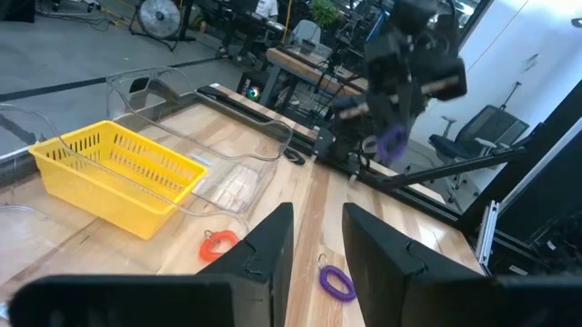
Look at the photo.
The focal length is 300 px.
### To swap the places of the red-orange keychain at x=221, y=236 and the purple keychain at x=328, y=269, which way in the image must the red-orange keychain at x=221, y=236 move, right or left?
right

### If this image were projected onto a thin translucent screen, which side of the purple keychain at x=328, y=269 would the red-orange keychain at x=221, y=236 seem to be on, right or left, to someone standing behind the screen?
right

